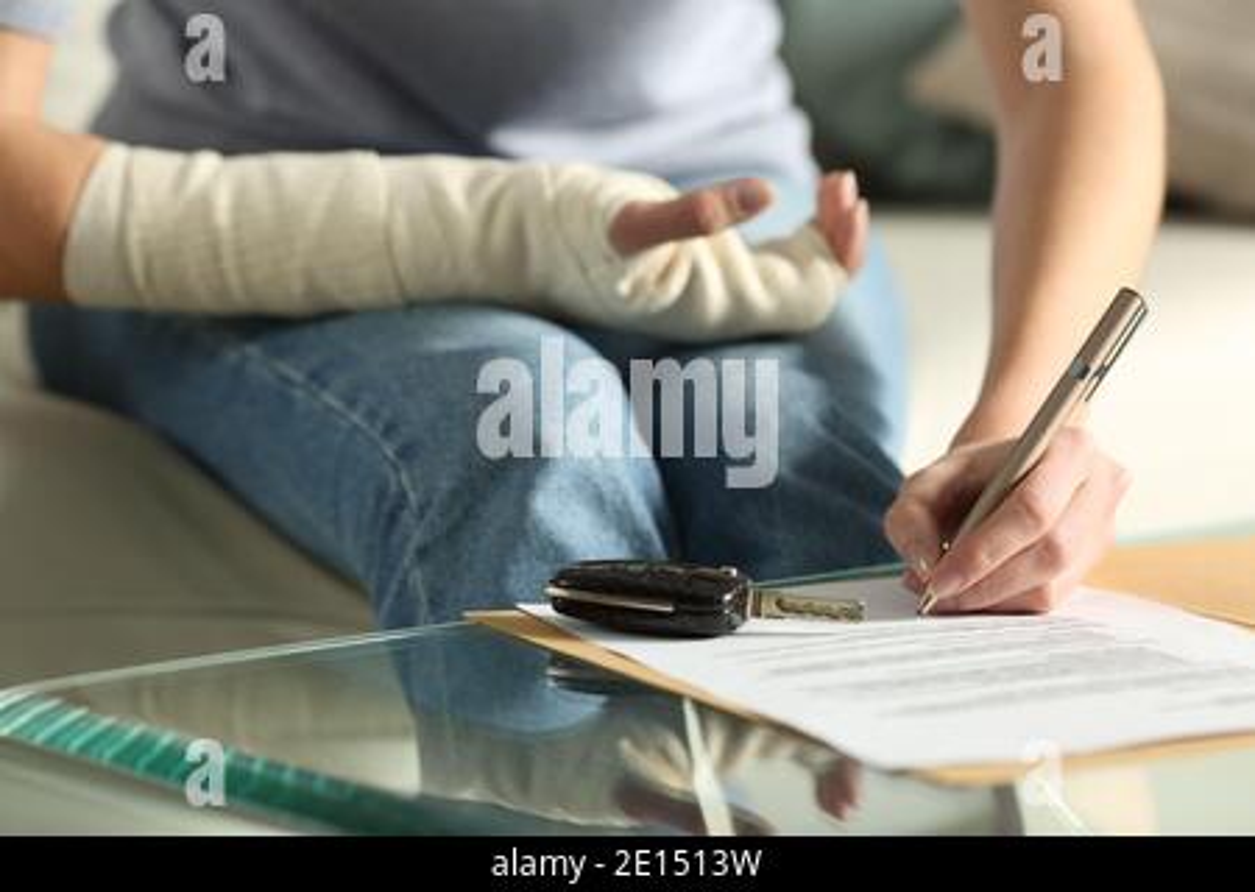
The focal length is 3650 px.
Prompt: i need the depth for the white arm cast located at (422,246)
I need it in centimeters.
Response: I'd say 146.5 centimeters.

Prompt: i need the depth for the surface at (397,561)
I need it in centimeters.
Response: I'd say 137.5 centimeters.

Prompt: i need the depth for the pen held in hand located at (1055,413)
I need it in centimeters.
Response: I'd say 124.8 centimeters.

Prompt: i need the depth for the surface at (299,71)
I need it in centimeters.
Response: I'd say 158.1 centimeters.

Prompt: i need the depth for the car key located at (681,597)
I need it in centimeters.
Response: I'd say 120.2 centimeters.

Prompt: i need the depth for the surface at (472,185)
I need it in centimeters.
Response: I'd say 147.5 centimeters.

